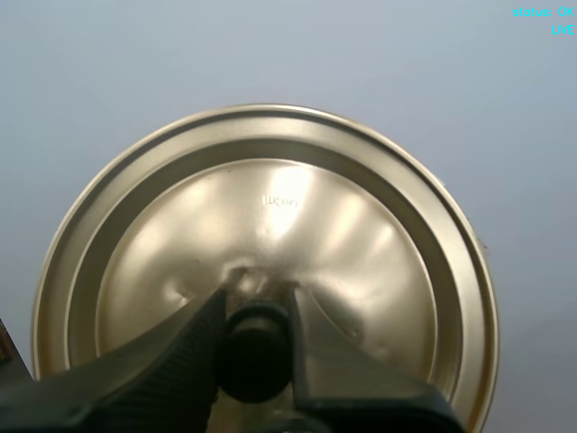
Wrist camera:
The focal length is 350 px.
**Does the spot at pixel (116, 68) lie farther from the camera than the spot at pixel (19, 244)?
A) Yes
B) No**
B

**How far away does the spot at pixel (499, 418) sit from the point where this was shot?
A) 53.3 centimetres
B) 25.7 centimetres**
A

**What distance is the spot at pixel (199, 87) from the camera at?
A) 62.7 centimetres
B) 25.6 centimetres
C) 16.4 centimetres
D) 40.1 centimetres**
D

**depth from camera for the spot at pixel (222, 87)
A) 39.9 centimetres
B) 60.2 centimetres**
A

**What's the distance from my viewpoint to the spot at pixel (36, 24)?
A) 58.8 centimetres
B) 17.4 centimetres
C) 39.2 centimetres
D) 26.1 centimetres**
C

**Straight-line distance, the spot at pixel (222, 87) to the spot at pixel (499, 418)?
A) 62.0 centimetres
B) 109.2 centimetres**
A

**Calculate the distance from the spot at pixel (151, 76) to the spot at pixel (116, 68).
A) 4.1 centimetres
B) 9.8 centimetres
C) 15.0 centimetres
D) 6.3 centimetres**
A

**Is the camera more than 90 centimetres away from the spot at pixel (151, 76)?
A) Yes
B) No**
B

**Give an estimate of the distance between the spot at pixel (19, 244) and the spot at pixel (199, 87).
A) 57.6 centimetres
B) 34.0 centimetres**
B

